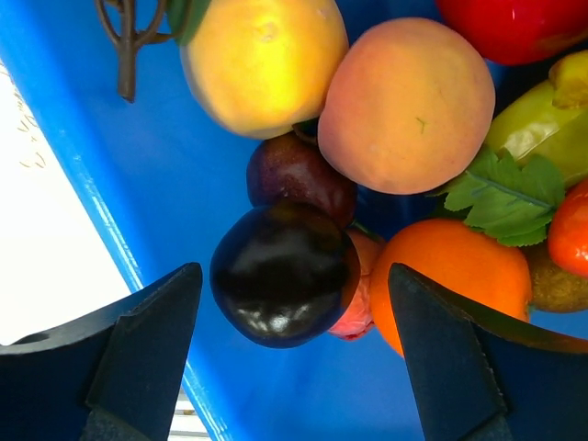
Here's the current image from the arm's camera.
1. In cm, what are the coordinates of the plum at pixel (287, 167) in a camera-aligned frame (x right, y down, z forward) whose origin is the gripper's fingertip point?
(-0.3, -4.7, 2.7)
